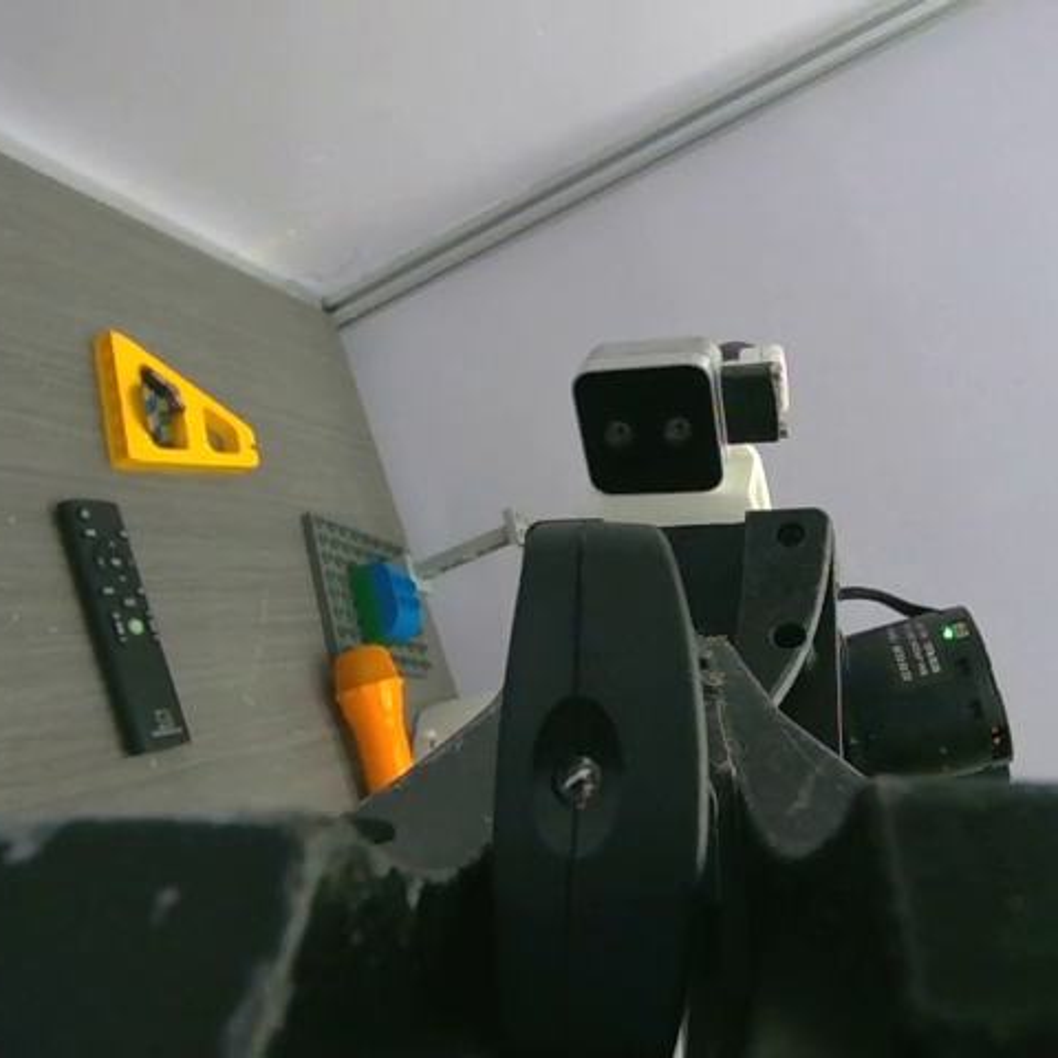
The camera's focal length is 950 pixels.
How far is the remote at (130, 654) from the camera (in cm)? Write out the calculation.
Actual size ≈ 15.0 cm
Endpoints: (83, 500), (159, 749)
Size in pixels = sqrt((159 - 83)^2 + (749 - 500)^2) = 260 px
Depth = focal length * actual size / size in pixels = 950 * 15.0 / 260 = 54.8 cm
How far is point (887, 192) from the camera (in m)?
0.870
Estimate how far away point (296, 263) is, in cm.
90.7
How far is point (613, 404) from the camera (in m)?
0.280
